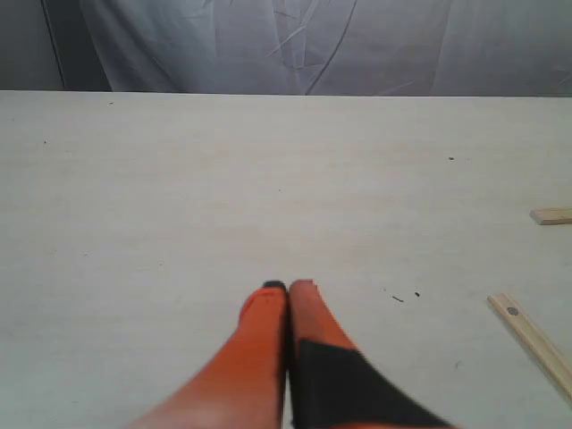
Find the crosswise stick and give the pixel.

(552,215)

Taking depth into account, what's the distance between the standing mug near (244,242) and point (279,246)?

No standing mug in view, so I can't say.

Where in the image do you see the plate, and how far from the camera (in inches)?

I'd need a view that shows the plate, and this one doesn't.

